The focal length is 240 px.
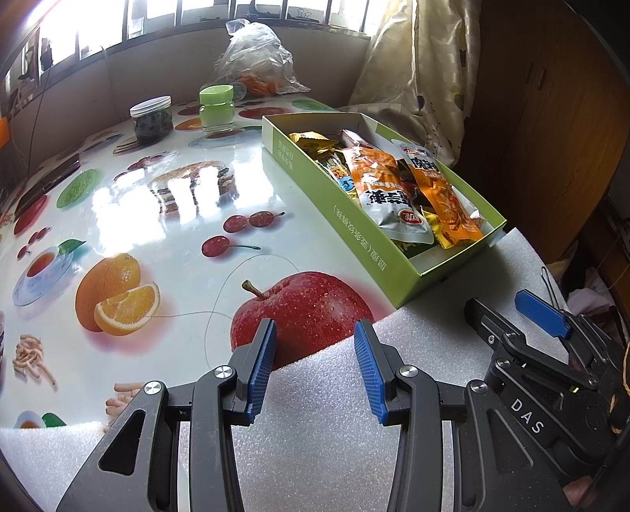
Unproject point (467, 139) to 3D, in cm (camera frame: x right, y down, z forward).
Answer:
(52.1, -41.9, 61.1)

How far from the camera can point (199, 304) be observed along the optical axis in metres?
0.131

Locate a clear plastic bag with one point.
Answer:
(256, 59)

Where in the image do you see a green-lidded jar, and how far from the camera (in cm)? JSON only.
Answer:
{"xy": [215, 108], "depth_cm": 27.1}

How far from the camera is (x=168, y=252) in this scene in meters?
0.151

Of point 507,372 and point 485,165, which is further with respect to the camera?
point 485,165

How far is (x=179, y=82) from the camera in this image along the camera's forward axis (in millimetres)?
398

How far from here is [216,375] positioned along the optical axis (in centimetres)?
7.4

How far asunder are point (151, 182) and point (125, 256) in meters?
0.104

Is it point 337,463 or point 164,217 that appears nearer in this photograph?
point 337,463

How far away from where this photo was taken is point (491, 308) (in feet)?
0.389

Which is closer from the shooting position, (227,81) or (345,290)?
(345,290)

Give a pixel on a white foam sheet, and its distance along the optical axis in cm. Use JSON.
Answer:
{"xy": [315, 433], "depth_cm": 9.1}

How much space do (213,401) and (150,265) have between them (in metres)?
0.124

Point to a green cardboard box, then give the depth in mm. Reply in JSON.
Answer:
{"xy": [354, 236], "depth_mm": 160}

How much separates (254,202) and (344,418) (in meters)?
0.169

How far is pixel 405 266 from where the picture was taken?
0.125 metres

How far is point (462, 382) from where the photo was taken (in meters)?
0.110

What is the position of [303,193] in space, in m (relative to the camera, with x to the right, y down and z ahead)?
(-0.008, -0.063, 0.208)

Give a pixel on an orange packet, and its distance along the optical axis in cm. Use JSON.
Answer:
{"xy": [441, 197], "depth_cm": 17.5}

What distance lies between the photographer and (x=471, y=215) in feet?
0.609

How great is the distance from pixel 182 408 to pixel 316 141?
0.754 ft

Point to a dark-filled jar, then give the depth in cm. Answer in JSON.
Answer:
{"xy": [152, 118], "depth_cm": 25.4}
